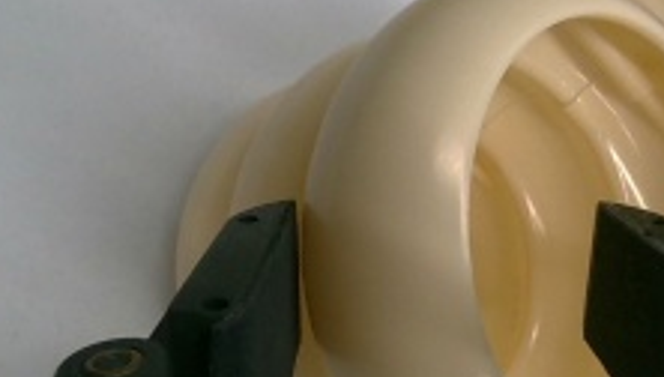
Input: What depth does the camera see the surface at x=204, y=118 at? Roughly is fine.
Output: 18 centimeters
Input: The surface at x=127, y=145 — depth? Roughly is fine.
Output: 17 centimeters
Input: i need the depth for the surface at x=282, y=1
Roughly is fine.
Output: 20 centimeters
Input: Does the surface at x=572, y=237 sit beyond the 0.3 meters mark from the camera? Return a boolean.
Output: false
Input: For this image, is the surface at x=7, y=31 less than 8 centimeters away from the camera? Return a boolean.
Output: false
